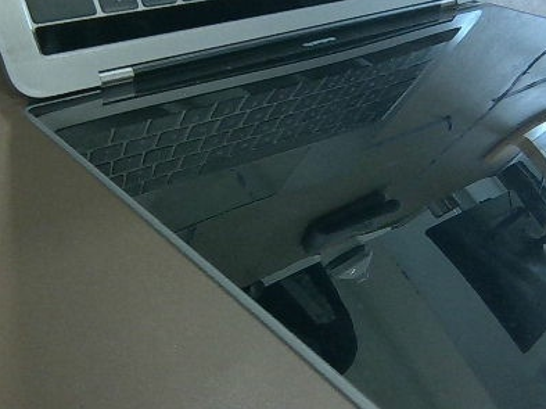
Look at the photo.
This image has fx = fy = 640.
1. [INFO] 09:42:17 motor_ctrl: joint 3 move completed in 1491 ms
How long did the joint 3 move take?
1491 ms
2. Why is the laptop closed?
The laptop isn't closed; it is lying open.
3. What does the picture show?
An open laptop on a brownish surface, with its keyboard and parts of the room reflected in its glossy screen.
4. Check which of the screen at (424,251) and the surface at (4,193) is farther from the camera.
the surface at (4,193)
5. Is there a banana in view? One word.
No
